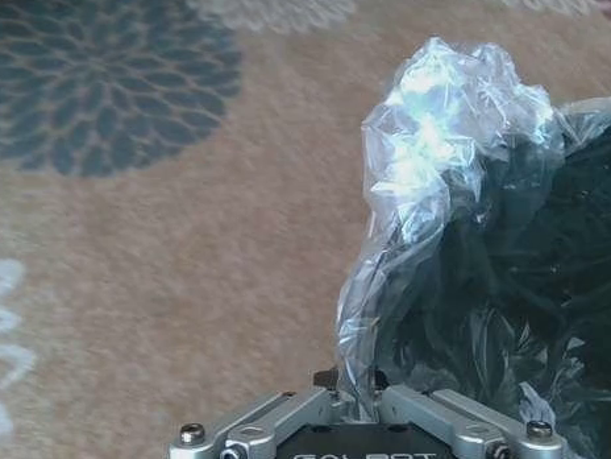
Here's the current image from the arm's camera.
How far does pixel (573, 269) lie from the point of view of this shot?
22.6 cm.
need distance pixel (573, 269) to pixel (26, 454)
44.0 cm.
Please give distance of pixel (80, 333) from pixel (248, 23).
50.5 cm.
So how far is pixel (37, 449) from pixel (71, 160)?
31.8 cm.
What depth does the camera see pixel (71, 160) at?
60.4 cm.
